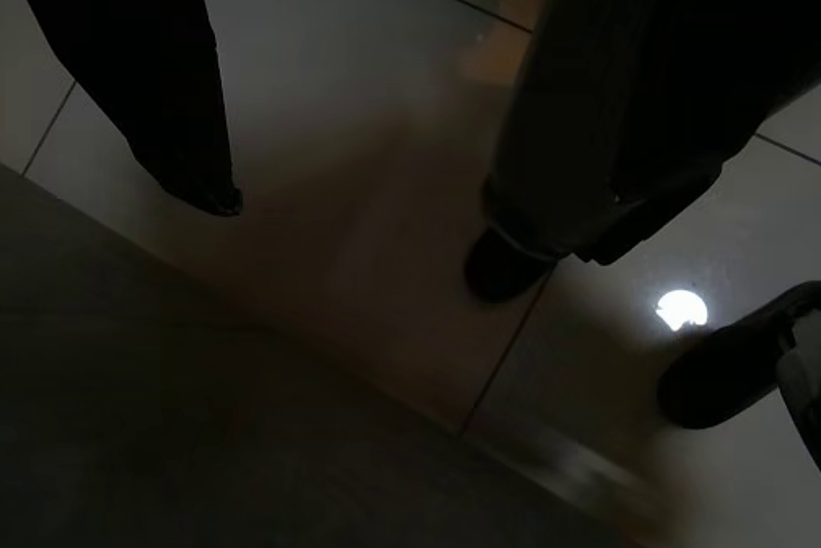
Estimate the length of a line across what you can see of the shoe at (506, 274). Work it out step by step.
Actual span: about 6.8 cm
Edges: (468, 255), (530, 286)
Span in the image = sqrt((530 - 468)^2 + (286 - 255)^2) = 69 px
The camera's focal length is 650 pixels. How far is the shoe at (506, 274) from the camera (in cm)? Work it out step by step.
Distance from the camera = focal length * actual span / span in the image = 650 * 6.8 / 69 = 64.1 cm
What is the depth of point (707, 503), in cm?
58.8
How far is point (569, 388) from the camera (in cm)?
61.7
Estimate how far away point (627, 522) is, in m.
0.598
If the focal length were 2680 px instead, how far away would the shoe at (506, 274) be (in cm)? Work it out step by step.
Distance from the camera = focal length * actual span / span in the image = 2680 * 6.8 / 69 = 264.1 cm
